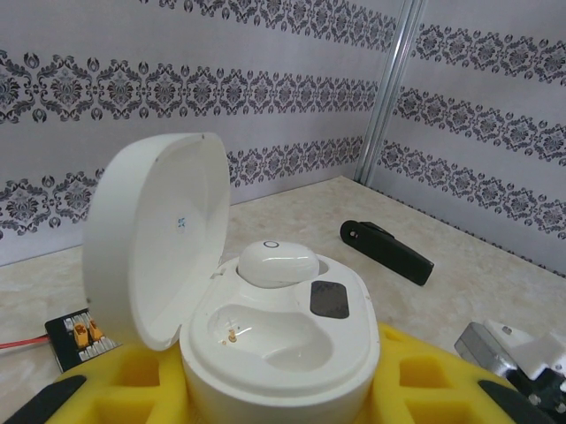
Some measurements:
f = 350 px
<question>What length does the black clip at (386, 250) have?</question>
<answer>0.155 meters.</answer>
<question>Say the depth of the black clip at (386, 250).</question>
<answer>0.548 meters.</answer>
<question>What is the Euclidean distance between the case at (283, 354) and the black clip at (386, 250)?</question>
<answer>0.515 meters.</answer>
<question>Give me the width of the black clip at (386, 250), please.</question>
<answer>0.047 meters.</answer>
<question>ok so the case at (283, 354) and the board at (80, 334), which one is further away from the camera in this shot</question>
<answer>The board.</answer>
